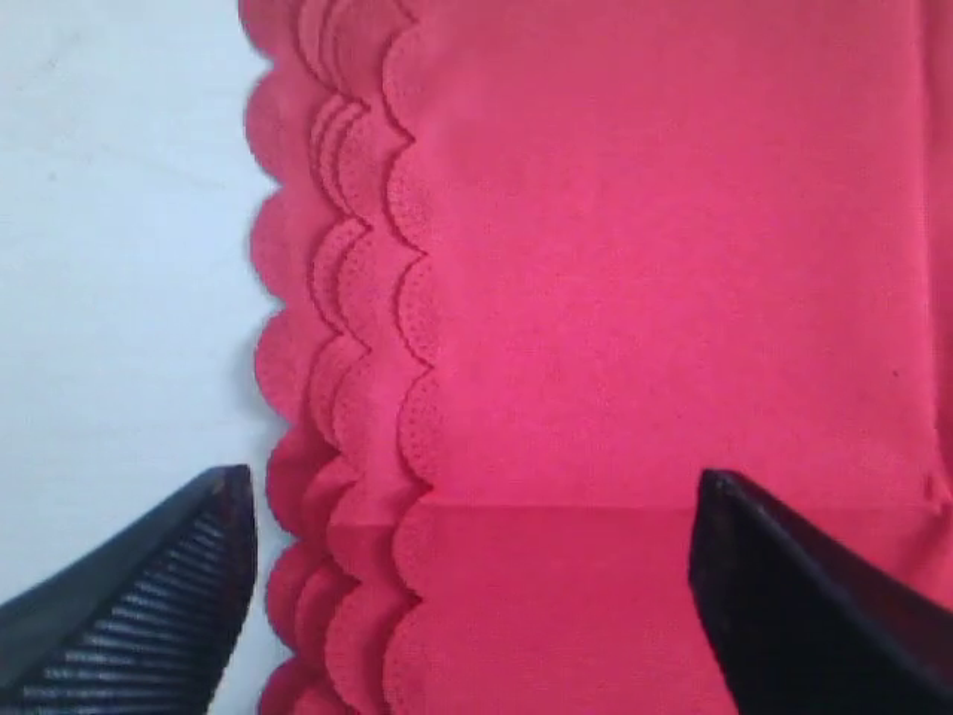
depth of the large bright red fabric cloth at pixel <655, 298>: 231mm
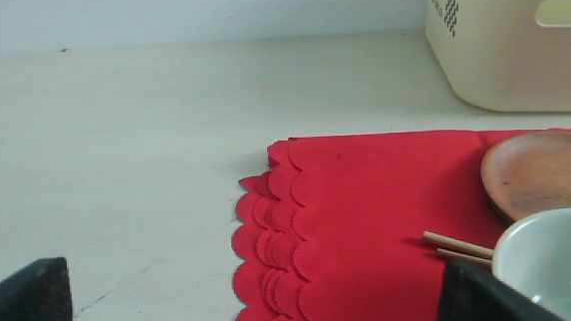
depth of the bowl at pixel <539, 255>: 264mm
